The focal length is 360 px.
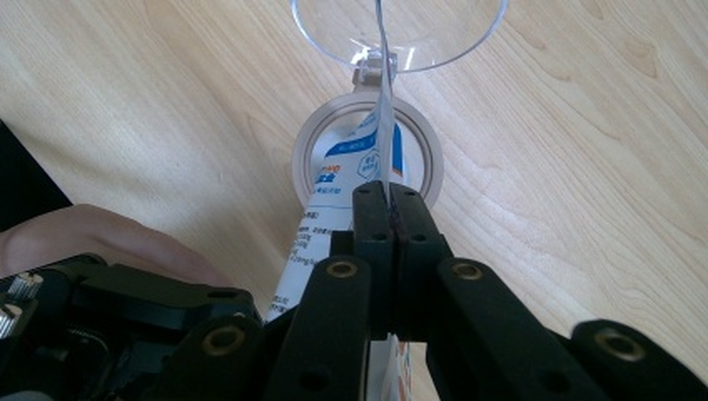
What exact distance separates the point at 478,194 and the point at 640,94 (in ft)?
0.541

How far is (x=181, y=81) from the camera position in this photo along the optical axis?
0.890 ft

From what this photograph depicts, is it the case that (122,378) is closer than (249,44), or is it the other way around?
(122,378)

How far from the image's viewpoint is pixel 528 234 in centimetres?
28.8

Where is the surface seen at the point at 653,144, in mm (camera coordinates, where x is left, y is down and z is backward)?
(-250, -46, -300)

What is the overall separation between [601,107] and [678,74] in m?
0.075

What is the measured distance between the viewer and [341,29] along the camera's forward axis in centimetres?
28.3

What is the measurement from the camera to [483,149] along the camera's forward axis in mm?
288

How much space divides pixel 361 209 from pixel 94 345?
0.090 metres

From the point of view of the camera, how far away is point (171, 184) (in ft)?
0.879

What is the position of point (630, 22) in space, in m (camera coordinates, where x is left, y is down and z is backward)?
(-0.232, -0.149, -0.302)

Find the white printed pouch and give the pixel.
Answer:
(368,157)

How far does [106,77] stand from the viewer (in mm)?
267

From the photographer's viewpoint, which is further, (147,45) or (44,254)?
(147,45)

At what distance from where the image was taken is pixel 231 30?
27.6 centimetres

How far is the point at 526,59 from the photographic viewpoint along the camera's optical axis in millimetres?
294

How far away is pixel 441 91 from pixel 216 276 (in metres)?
0.216

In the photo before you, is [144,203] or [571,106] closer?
[144,203]
